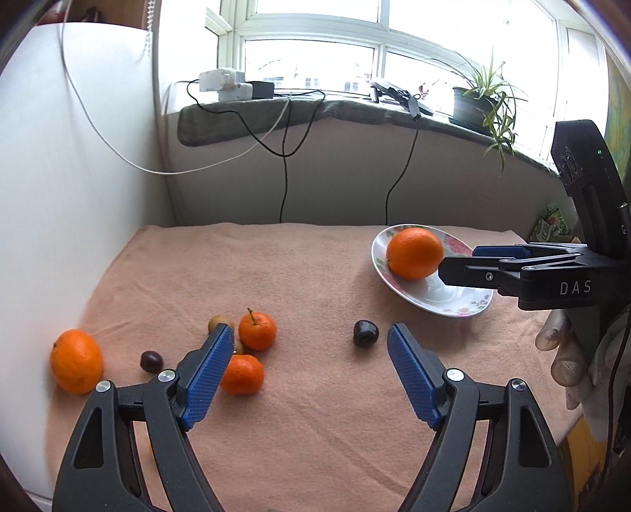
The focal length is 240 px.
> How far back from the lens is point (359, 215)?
approx. 54.0 centimetres
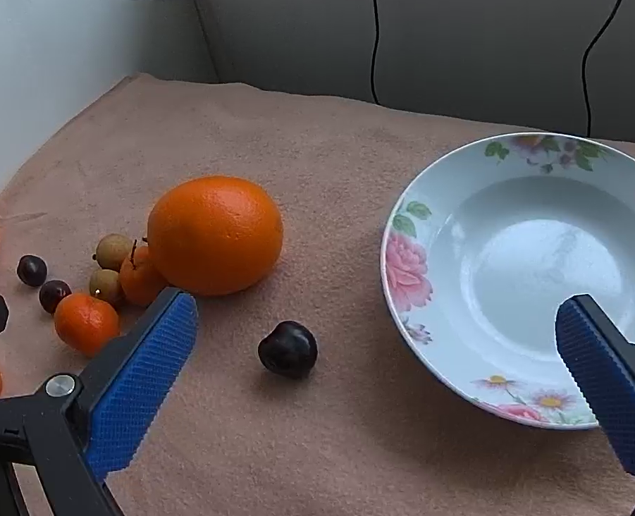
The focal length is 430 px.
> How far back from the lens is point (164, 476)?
approx. 18.9 centimetres
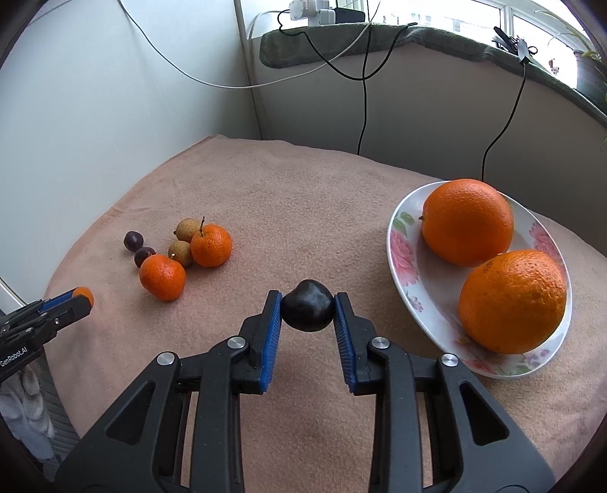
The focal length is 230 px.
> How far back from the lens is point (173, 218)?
approx. 24.7 centimetres
